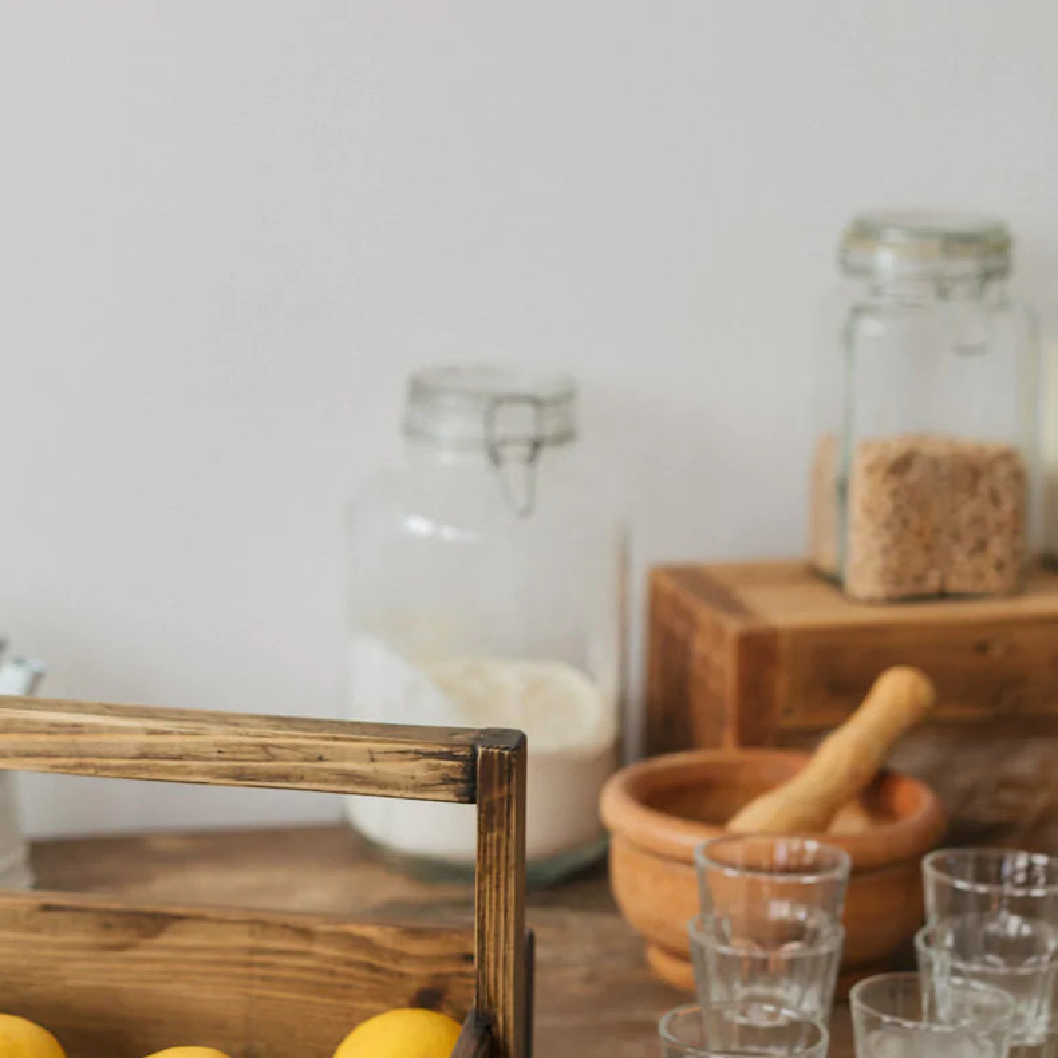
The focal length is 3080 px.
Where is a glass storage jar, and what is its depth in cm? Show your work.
Pixel: (490, 608)
Edges: (481, 367), (535, 883)
Span in pixels = sqrt((535 - 481)^2 + (883 - 367)^2) = 519 px
True span ≈ 26.6 cm
Distance from the camera = focal length * true span / span in pixels = 3080 * 26.6 / 519 = 157.9 cm
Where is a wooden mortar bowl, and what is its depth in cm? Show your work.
Pixel: (702, 812)
Edges: (608, 830), (916, 863)
Span in pixels = sqrt((916 - 608)^2 + (863 - 830)^2) = 310 px
True span ≈ 14.4 cm
Distance from the camera = focal length * true span / span in pixels = 3080 * 14.4 / 310 = 143.1 cm
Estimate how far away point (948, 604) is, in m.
1.548
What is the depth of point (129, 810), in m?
1.673
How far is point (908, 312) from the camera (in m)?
1.562
